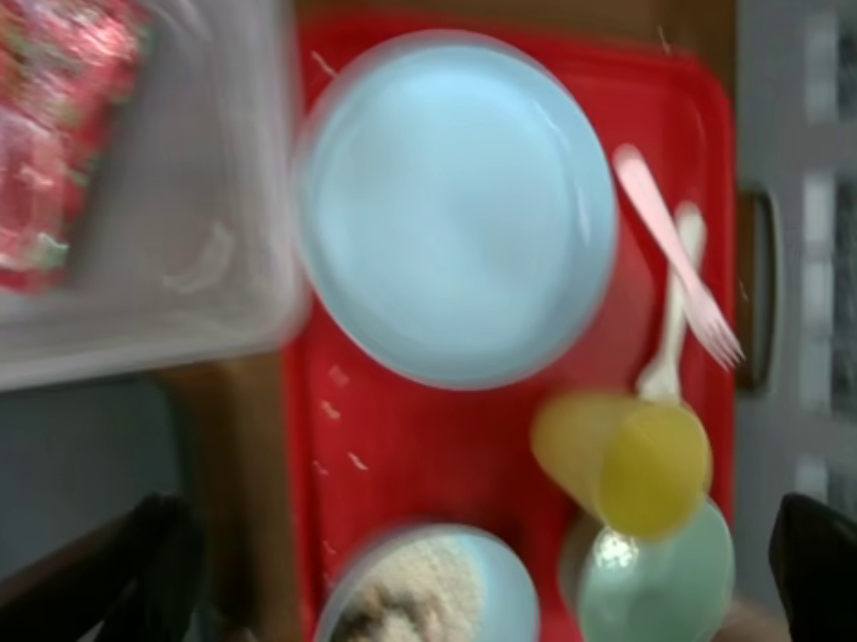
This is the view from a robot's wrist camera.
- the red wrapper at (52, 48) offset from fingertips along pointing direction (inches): 7.7
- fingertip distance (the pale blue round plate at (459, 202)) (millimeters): 259
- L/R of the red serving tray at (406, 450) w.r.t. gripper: left
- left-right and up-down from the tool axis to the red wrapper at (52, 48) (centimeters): 18.0 to the left, 6.4 up
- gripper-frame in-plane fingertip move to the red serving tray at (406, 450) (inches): 1.8 to the left, 5.7 down
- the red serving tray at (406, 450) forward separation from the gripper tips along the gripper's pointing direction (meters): 0.197
